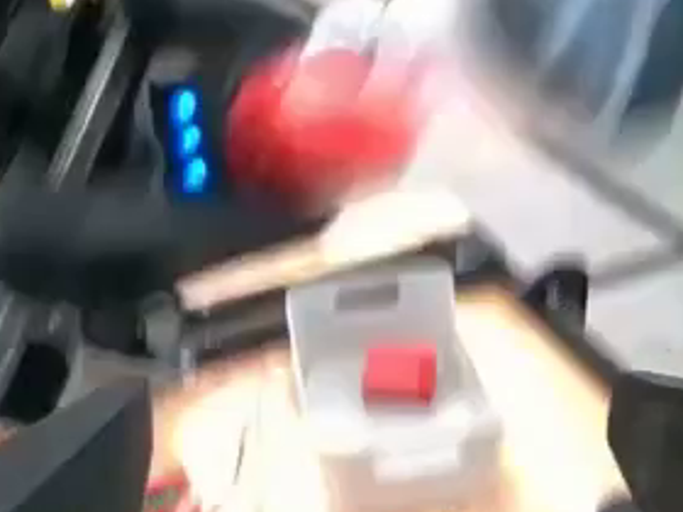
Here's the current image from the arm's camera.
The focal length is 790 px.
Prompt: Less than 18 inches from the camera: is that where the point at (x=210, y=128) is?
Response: yes

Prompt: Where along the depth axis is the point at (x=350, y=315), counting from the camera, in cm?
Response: 67.1 centimetres

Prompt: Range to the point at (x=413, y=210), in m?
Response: 0.917 metres

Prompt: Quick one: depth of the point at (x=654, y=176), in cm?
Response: 273.0 centimetres

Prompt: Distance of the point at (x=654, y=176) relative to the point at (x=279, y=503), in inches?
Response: 97.2 inches

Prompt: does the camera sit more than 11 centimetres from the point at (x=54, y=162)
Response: yes

